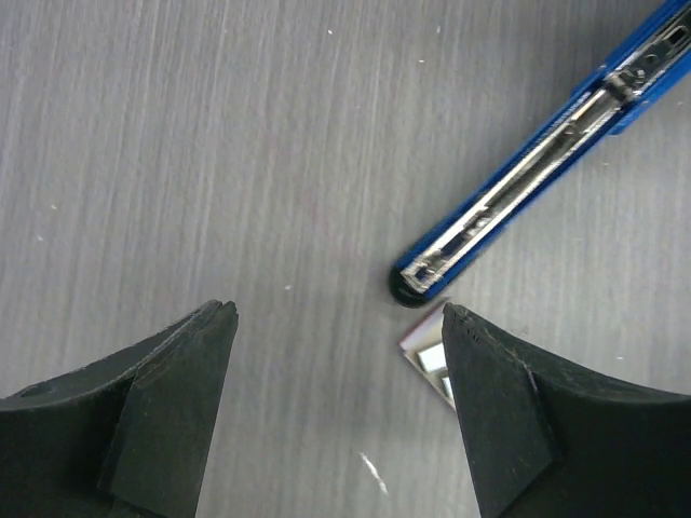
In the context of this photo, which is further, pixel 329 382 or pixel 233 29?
pixel 233 29

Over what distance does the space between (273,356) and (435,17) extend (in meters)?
0.219

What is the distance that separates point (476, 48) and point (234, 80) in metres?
0.144

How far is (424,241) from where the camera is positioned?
229mm

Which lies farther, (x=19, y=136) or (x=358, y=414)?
(x=19, y=136)

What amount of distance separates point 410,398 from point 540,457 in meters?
0.160

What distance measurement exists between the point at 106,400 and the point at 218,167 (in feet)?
0.659

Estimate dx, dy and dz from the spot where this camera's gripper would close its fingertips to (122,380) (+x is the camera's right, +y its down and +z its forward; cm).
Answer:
(-3.9, 0.4, -7.0)

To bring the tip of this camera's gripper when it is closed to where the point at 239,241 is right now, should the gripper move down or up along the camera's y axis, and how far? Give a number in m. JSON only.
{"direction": "up", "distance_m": 0.030}

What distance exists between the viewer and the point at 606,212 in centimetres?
23.2

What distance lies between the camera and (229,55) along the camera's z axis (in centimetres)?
25.6

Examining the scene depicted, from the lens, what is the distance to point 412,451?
0.230 meters

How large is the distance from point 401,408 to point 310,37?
0.731 ft

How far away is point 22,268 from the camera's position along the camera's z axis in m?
0.255

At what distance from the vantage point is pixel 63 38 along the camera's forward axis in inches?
10.44

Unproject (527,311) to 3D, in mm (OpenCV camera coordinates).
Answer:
(99, 27, 231)

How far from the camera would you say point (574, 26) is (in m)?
0.242

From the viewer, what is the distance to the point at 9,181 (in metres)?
0.260

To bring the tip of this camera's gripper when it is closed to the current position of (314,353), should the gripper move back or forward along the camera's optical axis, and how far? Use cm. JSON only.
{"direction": "forward", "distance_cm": 8.9}

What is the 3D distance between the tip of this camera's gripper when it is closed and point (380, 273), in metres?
0.093

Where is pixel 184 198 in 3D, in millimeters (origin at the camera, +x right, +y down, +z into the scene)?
(-96, -38, 251)

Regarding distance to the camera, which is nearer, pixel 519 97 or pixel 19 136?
pixel 519 97

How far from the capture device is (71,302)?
25.1cm

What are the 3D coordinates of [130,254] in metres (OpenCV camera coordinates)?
(-0.129, -0.004, 0.251)

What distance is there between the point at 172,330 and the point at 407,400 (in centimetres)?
15.5
